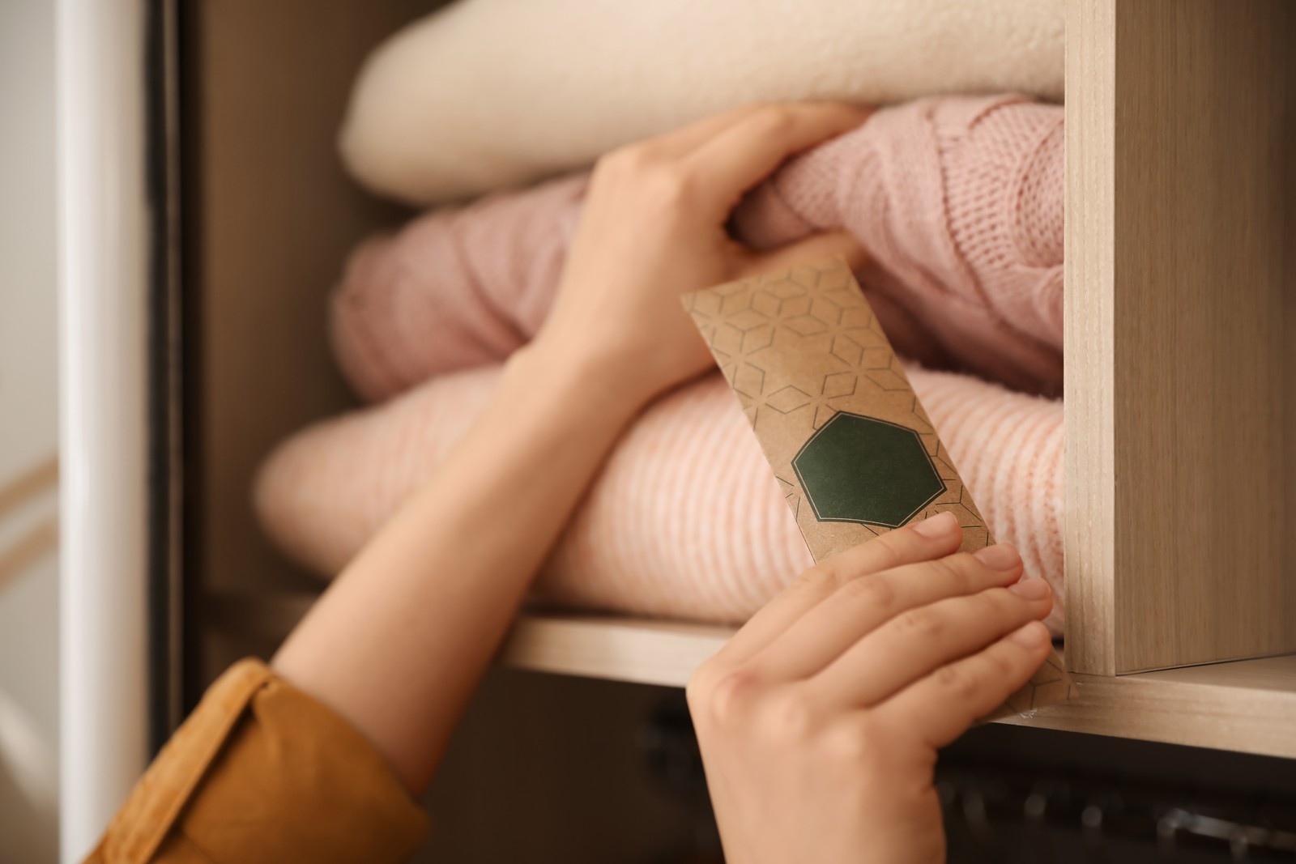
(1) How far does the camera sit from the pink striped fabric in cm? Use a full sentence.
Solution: Seen from the camera, the pink striped fabric lies at a depth of 59.9 cm.
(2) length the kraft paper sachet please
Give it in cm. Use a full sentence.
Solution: Lengthwise, the kraft paper sachet comes in at around 18.2 cm.
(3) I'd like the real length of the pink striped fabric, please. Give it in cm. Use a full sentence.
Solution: A ruler laid along the pink striped fabric would read about 32.6 cm.
